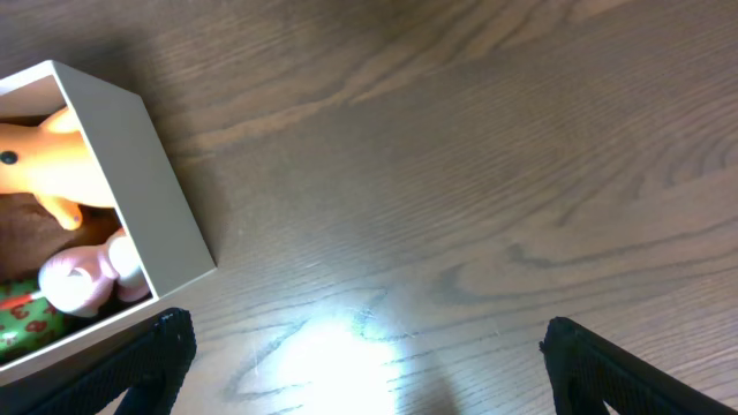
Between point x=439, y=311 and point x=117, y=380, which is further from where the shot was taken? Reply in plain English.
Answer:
point x=439, y=311
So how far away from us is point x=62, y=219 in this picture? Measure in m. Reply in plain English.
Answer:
Depth: 0.302 meters.
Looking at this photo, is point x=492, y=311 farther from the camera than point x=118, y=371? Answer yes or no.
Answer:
yes
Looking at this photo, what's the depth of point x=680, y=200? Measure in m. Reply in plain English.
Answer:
0.355 meters from the camera.
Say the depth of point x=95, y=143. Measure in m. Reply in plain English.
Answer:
It's roughly 0.267 meters from the lens.
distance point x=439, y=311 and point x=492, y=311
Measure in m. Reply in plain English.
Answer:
About 0.051 meters, straight-line.
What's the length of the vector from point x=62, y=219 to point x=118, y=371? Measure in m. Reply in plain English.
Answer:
Estimated: 0.307 meters.
